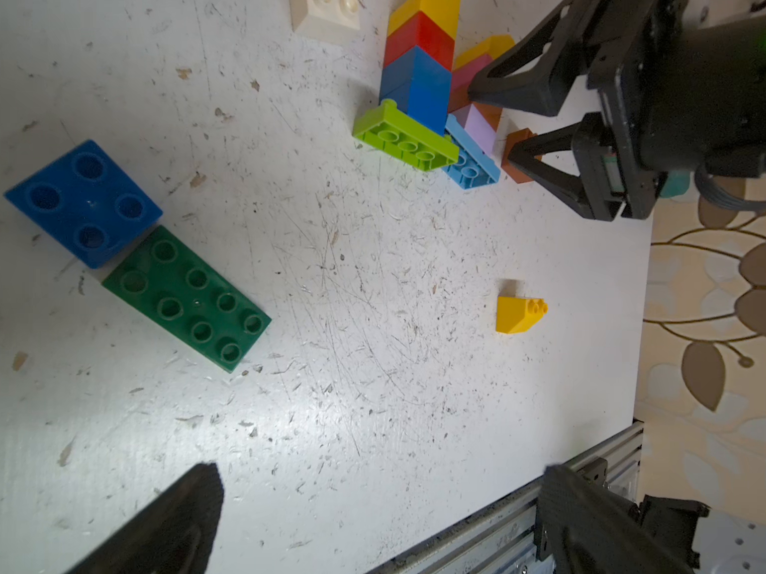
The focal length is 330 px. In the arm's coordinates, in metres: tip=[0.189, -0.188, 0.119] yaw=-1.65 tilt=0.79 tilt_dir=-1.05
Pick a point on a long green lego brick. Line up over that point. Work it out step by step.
Long green lego brick: pixel (162, 280)
Spot straight below the gripper: (253, 387)
Gap right in the image ≈ -0.040 m
Gap up in the image ≈ 0.054 m
Image right, in the arm's axes = (cos(yaw), sin(yaw)) = (cos(-1.65), sin(-1.65)) = (-0.079, -0.997)
Image up, in the arm's axes = (-sin(yaw), cos(yaw)) = (0.997, -0.079)
Move = gap right × image right + gap up × image up = -0.040 × (-0.079, -0.997) + 0.054 × (0.997, -0.079) = (0.057, 0.036) m
Goal = tip + move = (0.189, -0.188) + (0.057, 0.036) = (0.246, -0.152) m
Distance to move = √(0.057² + 0.036²) = 0.067 m
Lined up before moving (within 0.02 m)? 0.067 ≥ 0.02, so no
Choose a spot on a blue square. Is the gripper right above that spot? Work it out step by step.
Blue square: pixel (79, 198)
Spot straight below the gripper: (253, 387)
Gap right in the image ≈ -0.065 m
Gap up in the image ≈ 0.082 m
Image right, in the arm's axes = (cos(yaw), sin(yaw)) = (cos(-1.65), sin(-1.65)) = (-0.079, -0.997)
Image up, in the arm's axes = (-sin(yaw), cos(yaw)) = (0.997, -0.079)
Move = gap right × image right + gap up × image up = -0.065 × (-0.079, -0.997) + 0.082 × (0.997, -0.079) = (0.087, 0.058) m
Goal = tip + move = (0.189, -0.188) + (0.087, 0.058) = (0.276, -0.130) m
Distance to move = √(0.087² + 0.058²) = 0.105 m
Lined up (within 0.02 m)? 0.105 ≥ 0.02, so no
